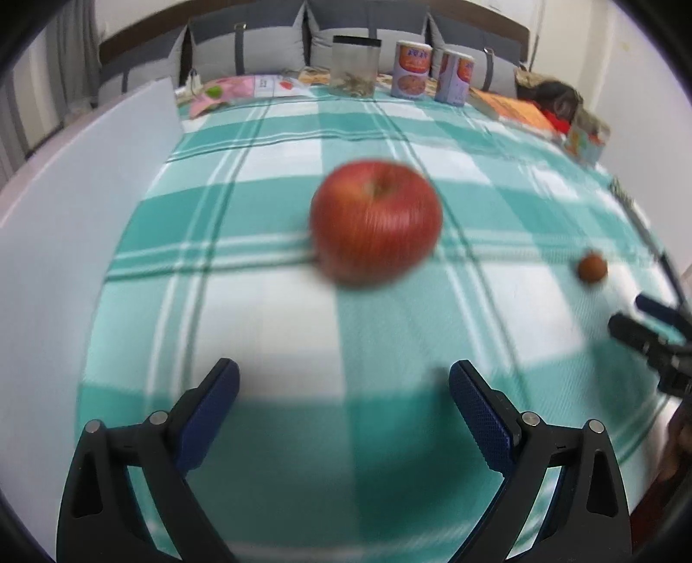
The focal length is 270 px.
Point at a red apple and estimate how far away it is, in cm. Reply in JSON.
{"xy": [376, 221], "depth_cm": 10.9}
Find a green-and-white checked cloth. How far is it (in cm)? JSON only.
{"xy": [268, 328], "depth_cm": 13.1}
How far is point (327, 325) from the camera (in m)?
0.133
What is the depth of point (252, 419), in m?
0.104
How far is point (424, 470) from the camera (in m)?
0.092
